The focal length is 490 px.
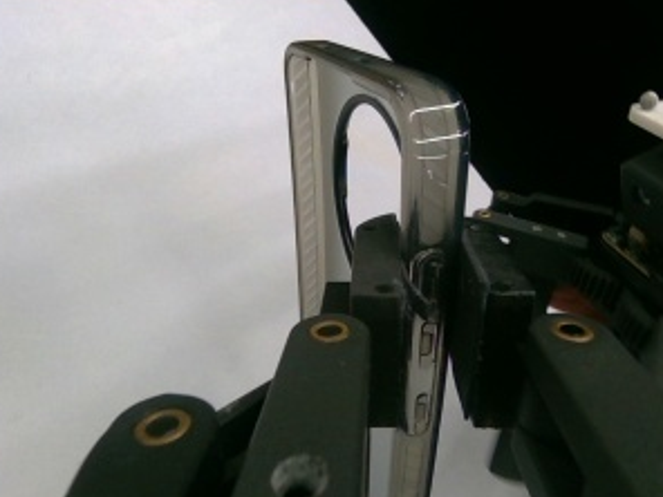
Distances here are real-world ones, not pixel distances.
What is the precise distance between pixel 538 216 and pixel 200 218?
180 mm

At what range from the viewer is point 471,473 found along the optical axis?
0.979ft

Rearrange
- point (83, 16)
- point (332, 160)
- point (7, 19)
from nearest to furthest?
1. point (332, 160)
2. point (7, 19)
3. point (83, 16)

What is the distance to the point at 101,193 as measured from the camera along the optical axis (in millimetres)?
256

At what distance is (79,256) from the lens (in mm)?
234

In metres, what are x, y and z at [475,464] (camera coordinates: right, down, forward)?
(0.093, 0.139, 0.304)

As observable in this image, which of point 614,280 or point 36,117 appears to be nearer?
point 614,280

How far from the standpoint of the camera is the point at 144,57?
1.036ft

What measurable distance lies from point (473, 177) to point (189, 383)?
352 mm

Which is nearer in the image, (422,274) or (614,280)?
(422,274)

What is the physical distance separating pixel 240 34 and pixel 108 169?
176mm

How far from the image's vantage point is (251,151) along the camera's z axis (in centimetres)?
32.7

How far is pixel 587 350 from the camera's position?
63 millimetres

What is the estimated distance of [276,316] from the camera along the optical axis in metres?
0.28

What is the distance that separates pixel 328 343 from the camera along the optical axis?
0.07 metres

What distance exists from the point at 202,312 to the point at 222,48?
209 mm

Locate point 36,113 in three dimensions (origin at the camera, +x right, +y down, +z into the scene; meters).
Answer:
(-0.148, -0.069, 0.257)

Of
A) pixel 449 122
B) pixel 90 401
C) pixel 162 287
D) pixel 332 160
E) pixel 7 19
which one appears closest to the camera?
pixel 449 122

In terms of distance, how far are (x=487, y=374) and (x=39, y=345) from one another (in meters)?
0.20

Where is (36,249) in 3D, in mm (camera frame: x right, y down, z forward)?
(-130, 1, 226)

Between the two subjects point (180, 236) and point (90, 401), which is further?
point (180, 236)

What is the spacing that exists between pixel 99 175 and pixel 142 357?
98 mm

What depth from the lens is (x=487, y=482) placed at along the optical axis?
302 mm
